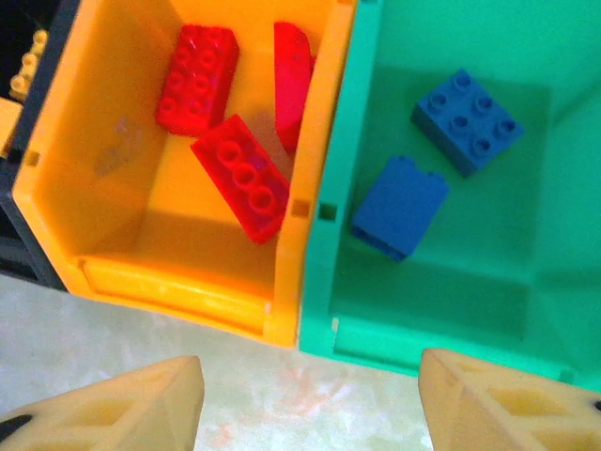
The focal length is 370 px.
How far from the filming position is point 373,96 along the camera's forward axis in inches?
8.48

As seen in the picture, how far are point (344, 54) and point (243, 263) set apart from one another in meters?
0.120

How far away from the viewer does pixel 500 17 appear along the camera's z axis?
0.166 m

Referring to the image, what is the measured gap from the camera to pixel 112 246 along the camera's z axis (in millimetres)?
196

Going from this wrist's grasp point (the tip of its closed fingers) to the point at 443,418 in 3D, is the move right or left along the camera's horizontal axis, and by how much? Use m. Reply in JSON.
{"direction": "right", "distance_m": 0.029}

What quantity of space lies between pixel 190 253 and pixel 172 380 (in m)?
0.142

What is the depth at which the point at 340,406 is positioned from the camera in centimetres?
19.1

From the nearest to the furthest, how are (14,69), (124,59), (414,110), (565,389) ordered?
(565,389), (124,59), (414,110), (14,69)

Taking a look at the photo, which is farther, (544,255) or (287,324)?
(544,255)

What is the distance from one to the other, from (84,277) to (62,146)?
6.2 centimetres

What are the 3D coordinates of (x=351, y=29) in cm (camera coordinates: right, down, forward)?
(1.9, -7.8, 14.5)

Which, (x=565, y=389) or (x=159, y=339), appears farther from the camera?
(x=159, y=339)

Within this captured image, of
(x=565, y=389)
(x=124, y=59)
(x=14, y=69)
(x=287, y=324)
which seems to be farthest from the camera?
(x=14, y=69)

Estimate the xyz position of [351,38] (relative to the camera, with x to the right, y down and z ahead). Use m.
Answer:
(0.019, -0.073, 0.141)

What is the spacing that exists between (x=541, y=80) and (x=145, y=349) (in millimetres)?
269

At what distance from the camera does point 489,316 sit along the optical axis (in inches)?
7.38

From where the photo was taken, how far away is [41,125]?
151 mm

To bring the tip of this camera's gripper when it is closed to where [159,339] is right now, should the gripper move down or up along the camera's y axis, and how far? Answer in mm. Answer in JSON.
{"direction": "down", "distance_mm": 29}

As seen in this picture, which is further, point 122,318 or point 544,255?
point 122,318

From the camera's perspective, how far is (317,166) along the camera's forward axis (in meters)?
0.134

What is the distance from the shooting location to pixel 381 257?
19.9 cm

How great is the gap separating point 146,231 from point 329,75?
14.2cm

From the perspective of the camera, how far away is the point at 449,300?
0.191 metres

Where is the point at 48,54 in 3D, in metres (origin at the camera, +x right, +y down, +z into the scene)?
(-0.111, -0.075, 0.158)

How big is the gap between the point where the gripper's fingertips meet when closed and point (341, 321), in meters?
0.060

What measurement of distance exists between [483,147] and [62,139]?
196mm

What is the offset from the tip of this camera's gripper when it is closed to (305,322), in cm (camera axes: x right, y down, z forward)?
(-0.1, 0.4, 5.9)
